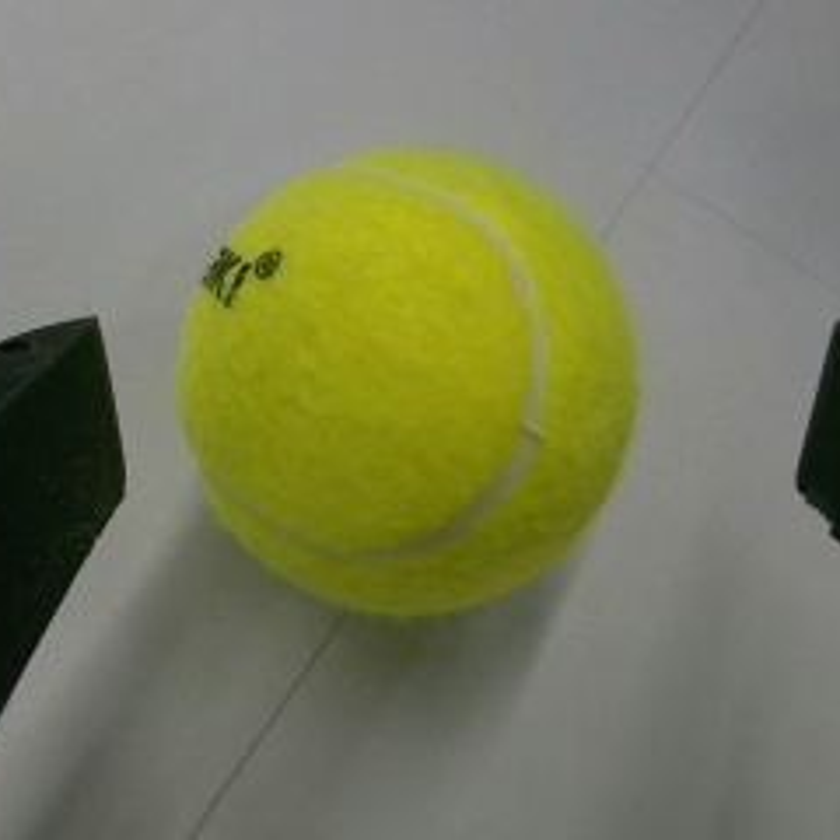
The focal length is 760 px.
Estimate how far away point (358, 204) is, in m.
0.089
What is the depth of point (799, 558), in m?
0.155
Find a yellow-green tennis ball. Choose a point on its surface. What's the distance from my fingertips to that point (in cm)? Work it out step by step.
Where the fingertips would meet: pixel (446, 387), depth ≈ 10.8 cm
Yellow-green tennis ball: pixel (404, 379), depth ≈ 8.2 cm
Ahead = object depth - fingertip depth = 8.2 - 10.8 = -2.6 cm
Right of the fingertips ≈ -0.6 cm
Down from the fingertips ≈ 0.0 cm
Distance = √(ahead² + right² + down²) = √((-2.6)² + (-0.6)² + 0.0²) = 2.7 cm
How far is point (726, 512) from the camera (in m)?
0.156
